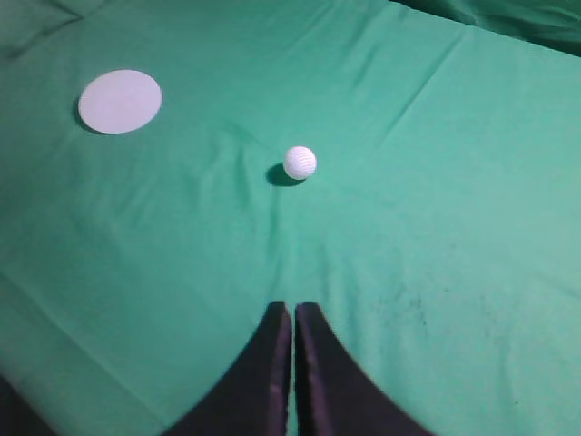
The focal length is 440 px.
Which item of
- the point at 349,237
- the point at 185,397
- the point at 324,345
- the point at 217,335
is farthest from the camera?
the point at 349,237

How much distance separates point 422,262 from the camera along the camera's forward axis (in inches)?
18.68

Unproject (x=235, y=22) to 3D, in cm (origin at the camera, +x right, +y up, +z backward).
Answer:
(-9.8, 31.0, -77.4)

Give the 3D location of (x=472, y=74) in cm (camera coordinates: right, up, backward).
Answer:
(25.2, 17.8, -62.9)

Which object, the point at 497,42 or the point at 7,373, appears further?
the point at 497,42

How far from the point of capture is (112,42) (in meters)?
0.75

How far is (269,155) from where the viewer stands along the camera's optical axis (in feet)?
1.93

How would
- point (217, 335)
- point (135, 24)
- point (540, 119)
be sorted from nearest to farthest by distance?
point (217, 335) < point (540, 119) < point (135, 24)

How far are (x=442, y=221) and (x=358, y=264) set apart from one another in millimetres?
109

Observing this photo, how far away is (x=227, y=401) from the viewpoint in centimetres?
7.2

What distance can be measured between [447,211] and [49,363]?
1.471 feet

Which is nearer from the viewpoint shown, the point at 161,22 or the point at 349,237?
the point at 349,237

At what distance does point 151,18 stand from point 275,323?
31.74 inches

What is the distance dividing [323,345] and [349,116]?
1.796ft

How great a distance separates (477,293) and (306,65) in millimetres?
418

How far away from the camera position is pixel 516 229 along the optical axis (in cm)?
48.4

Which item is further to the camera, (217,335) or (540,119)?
(540,119)

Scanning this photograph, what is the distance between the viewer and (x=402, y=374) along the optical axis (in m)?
0.41

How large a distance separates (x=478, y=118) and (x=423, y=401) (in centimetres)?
36.2

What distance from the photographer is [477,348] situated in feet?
1.37

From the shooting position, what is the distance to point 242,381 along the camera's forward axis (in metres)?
0.08

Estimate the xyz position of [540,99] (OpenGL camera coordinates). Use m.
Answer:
(0.324, 0.134, -0.587)

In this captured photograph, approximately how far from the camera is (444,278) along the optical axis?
1.514ft
